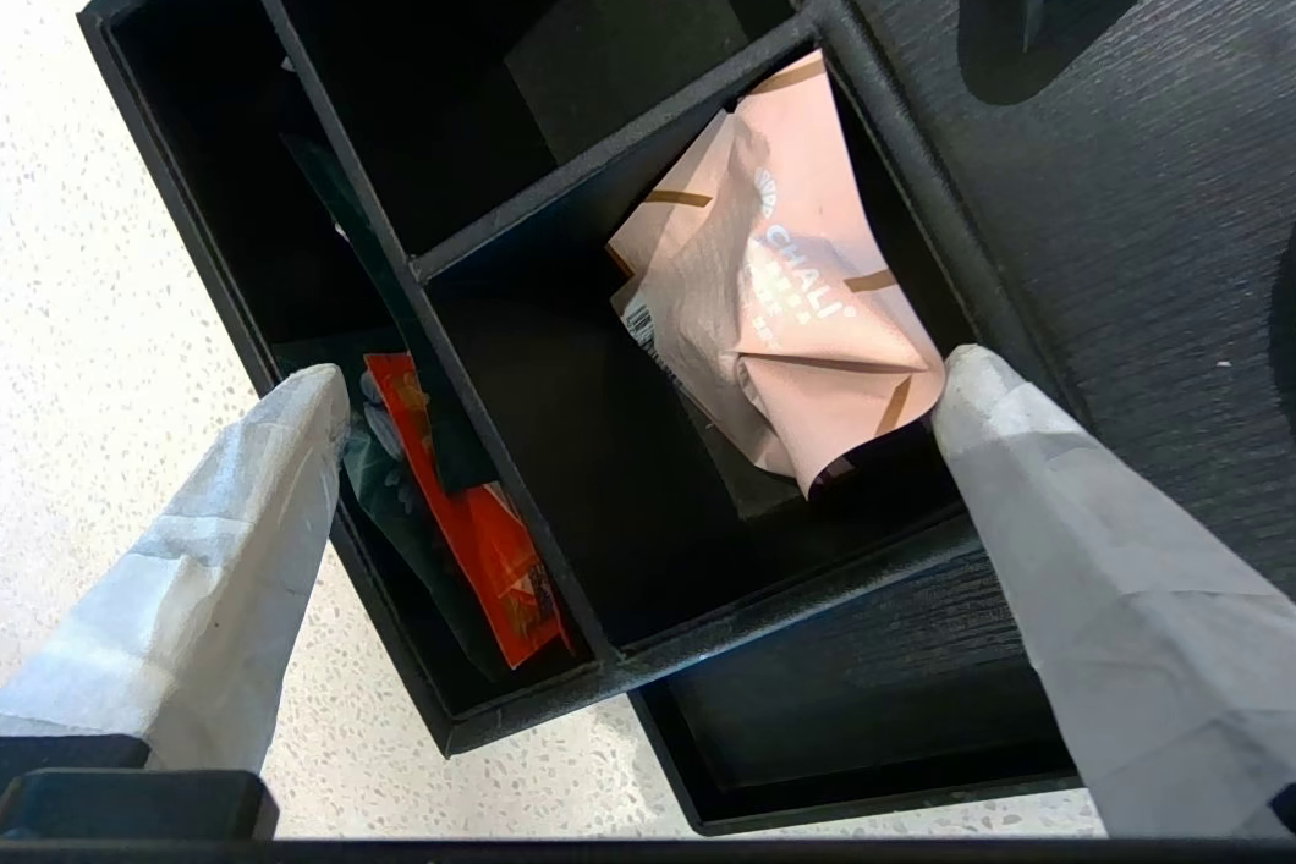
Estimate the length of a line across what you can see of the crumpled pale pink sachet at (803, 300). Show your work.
Physical size ~ 5.7 cm
Edges: (700, 158), (896, 428)
Size in the image = sqrt((896 - 700)**2 + (428 - 158)**2) = 334 px
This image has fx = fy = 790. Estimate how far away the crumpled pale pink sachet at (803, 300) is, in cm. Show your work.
Depth = focal length * physical size / size in the image = 790 * 5.7 / 334 = 13.5 cm
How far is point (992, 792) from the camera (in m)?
0.183
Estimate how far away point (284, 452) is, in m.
0.112
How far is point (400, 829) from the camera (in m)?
0.313
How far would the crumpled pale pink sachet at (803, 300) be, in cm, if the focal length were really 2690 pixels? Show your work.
Depth = focal length * physical size / size in the image = 2690 * 5.7 / 334 = 45.9 cm
